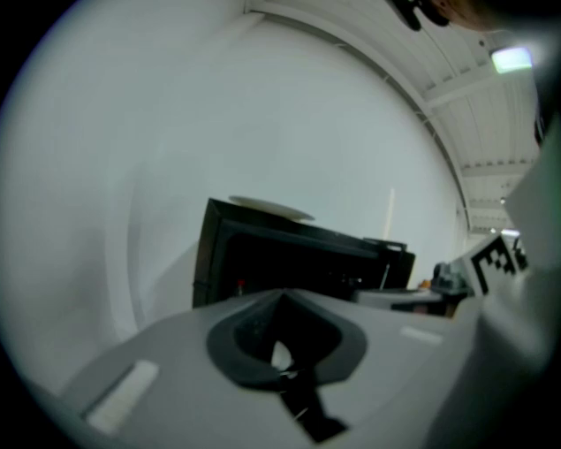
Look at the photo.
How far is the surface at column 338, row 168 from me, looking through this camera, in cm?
About 60.6 cm
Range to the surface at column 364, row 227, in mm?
About 674 mm
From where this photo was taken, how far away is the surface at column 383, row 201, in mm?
About 712 mm
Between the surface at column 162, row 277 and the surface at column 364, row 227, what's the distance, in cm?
About 101.3 cm
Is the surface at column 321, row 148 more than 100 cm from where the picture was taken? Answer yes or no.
No
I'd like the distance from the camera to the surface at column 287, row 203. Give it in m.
About 0.550 m
